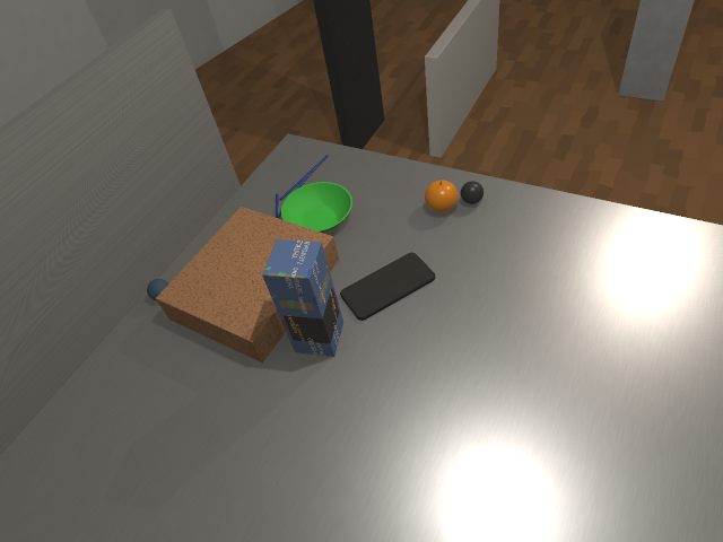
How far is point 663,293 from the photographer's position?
871 millimetres

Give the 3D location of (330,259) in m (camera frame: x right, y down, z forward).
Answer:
(-0.054, -0.021, 0.979)

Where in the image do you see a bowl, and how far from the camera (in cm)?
(318, 206), 110.5 cm

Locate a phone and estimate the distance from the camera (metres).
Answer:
(386, 286), 0.945 metres

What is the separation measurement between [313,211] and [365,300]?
25.4 cm

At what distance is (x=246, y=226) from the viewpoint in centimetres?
100.9

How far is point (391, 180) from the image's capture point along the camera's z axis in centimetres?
113.1

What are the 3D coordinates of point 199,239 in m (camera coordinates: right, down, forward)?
(-0.316, -0.061, 1.094)

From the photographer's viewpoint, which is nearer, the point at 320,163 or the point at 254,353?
the point at 254,353

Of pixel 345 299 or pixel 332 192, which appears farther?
pixel 332 192

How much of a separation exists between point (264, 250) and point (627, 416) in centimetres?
60.9

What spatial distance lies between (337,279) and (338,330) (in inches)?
4.80

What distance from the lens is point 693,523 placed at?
26.02 inches

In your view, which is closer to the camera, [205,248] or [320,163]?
[205,248]

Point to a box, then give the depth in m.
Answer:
(304, 296), 0.766 m

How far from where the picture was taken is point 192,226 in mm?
1427

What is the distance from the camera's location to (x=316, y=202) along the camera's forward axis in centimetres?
110.8

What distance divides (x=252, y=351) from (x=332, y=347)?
0.413 ft

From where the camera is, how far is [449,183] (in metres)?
1.022

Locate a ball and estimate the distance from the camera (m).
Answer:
(471, 192), 1.023 m

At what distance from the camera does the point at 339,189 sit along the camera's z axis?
1.090 metres
